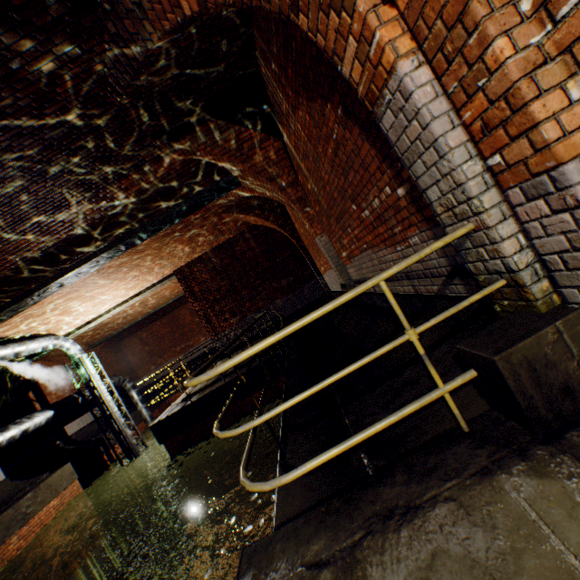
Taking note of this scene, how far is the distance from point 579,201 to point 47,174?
5849 millimetres

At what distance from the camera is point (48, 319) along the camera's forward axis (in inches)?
391

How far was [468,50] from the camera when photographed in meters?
1.26

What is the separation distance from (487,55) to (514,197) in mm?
633

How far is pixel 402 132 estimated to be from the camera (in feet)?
5.90

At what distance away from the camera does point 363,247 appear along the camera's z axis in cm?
448

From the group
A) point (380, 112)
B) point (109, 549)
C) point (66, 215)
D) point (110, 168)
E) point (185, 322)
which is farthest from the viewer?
point (185, 322)

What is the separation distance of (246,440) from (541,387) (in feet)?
30.3

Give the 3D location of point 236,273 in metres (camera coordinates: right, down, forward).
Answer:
(-2.12, -0.66, 11.40)

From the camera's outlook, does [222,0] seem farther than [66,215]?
No

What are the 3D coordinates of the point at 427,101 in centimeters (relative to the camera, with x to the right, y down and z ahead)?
(73, -99, 153)

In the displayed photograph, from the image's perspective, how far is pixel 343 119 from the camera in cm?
286

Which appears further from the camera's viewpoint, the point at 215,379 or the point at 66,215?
the point at 215,379

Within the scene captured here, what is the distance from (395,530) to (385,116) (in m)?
2.30

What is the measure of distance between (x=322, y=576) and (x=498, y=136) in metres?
2.20

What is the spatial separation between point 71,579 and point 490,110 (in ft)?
49.4

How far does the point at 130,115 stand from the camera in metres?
4.10

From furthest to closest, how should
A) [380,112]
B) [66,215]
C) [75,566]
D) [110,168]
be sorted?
[75,566] → [66,215] → [110,168] → [380,112]

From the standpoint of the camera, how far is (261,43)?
387cm

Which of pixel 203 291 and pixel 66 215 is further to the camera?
pixel 203 291

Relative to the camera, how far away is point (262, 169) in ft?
19.7

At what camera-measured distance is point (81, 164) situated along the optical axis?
175 inches

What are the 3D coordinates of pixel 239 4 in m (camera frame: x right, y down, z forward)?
(-0.39, -2.25, 2.28)
